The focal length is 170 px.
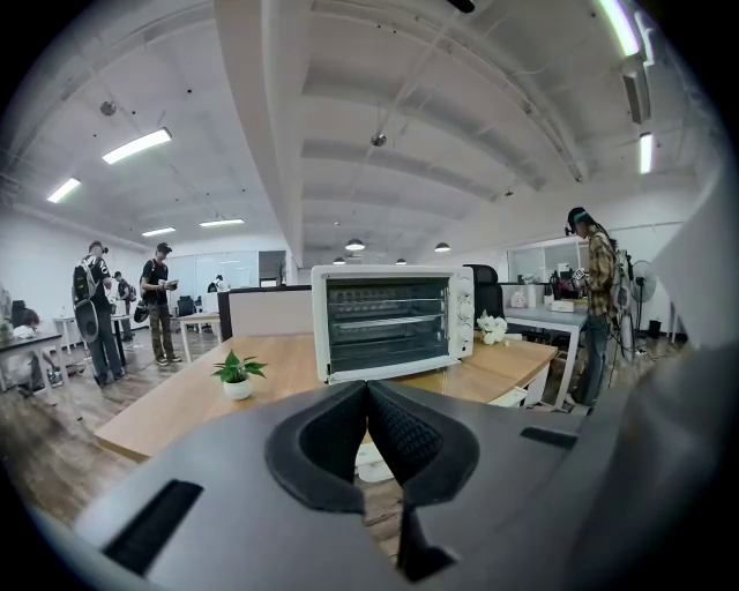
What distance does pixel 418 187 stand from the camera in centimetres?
366.3

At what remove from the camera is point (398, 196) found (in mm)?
4094

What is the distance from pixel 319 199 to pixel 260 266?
239.6 cm

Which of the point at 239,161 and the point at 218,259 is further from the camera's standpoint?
the point at 218,259

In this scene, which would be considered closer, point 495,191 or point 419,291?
point 419,291

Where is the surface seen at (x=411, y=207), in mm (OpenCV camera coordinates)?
(1341, -2542, 4511)

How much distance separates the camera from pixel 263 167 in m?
1.222

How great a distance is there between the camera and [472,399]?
27.4cm

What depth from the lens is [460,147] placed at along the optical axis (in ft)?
7.627

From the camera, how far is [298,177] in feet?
10.080

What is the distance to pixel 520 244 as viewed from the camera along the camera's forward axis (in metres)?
3.537

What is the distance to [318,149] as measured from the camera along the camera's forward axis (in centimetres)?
248.1

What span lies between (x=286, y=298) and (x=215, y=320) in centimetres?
141.3

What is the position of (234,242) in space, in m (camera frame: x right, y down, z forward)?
(-3.597, -1.511, 4.102)

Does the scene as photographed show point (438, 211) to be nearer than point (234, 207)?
No

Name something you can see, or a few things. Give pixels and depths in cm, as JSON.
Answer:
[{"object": "oven", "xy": [394, 321], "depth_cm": 40.9}]

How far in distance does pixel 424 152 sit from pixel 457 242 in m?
3.189

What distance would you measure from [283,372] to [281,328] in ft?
1.581
